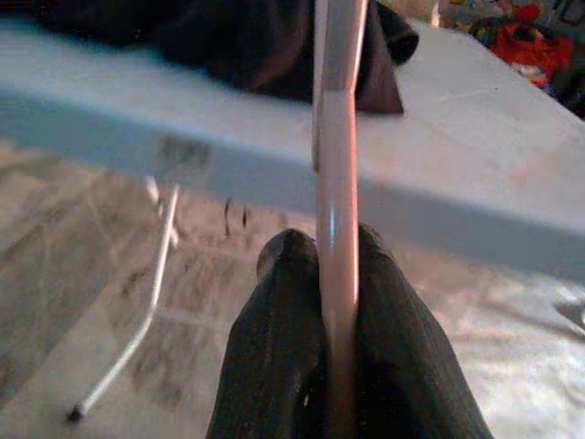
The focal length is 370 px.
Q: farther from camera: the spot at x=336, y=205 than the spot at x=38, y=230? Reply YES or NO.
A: NO.
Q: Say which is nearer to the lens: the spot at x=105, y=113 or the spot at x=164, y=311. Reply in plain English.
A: In this photo, of the spot at x=105, y=113 and the spot at x=164, y=311, the one closer to the camera is the spot at x=105, y=113.
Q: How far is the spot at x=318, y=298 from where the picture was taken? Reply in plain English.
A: Judging by eye, the spot at x=318, y=298 is 6.7 centimetres from the camera.
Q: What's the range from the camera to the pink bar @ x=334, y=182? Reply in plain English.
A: In this image, the depth of the pink bar @ x=334, y=182 is roughly 7.1 centimetres.
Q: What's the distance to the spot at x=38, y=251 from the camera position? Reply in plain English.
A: The scene depth at the spot at x=38, y=251 is 100.1 centimetres.
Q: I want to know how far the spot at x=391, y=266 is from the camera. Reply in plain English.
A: Relative to the camera, the spot at x=391, y=266 sits at a depth of 7.0 centimetres.
